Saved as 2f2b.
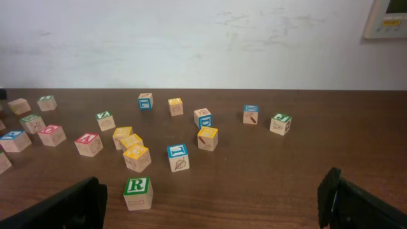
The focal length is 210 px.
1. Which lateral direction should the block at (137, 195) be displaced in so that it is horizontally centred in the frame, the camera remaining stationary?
Right
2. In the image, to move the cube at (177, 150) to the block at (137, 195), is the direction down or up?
Down
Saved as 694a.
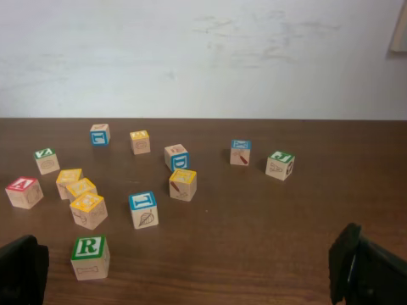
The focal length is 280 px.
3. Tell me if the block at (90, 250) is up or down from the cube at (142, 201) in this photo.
Down
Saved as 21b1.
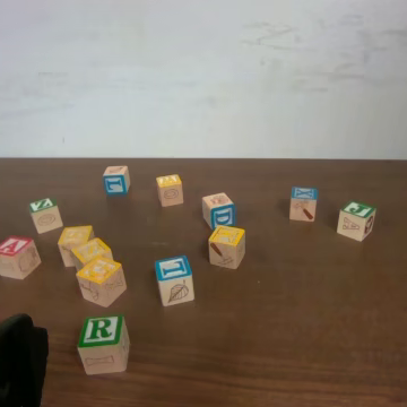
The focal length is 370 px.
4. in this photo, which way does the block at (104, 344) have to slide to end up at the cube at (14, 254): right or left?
Left
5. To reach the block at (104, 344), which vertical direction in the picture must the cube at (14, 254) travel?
Down
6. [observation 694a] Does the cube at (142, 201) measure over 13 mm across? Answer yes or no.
Yes
